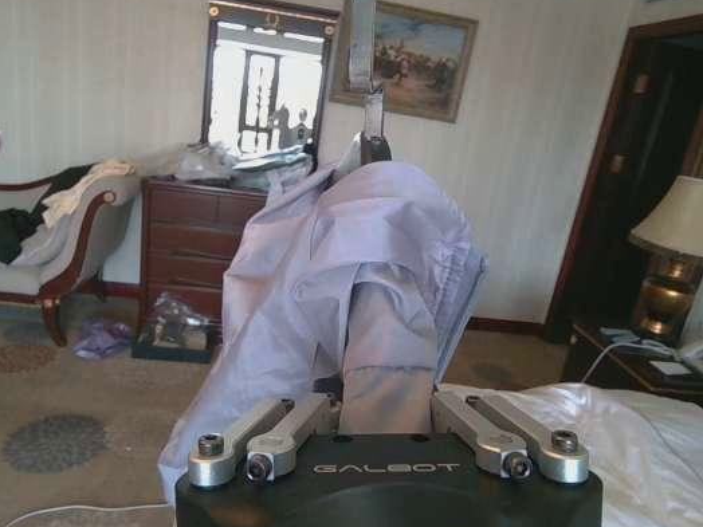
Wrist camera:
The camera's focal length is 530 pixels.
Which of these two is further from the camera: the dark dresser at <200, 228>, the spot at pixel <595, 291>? The spot at pixel <595, 291> is deeper.
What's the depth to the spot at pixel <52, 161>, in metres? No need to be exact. Approximately 3.16 metres.
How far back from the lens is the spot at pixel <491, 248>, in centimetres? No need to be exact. Around 367 centimetres.
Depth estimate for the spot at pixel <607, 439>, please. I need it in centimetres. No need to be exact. Approximately 153 centimetres.
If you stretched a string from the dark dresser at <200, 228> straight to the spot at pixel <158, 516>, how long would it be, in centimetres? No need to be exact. It comes to 156 centimetres.
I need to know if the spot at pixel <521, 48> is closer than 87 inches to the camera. No.
